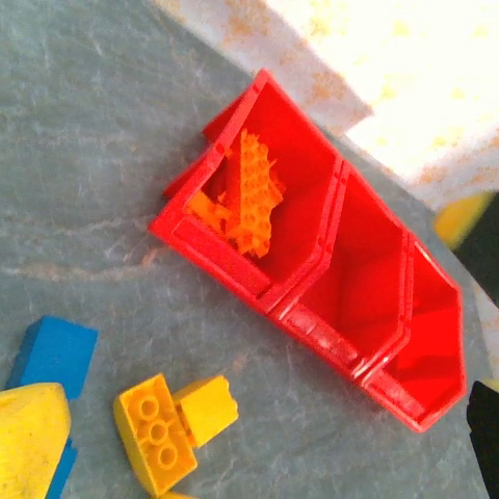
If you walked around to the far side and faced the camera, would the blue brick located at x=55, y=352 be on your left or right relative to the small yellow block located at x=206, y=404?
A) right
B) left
A
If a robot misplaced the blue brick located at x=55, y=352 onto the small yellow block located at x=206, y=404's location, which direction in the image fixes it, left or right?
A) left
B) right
A
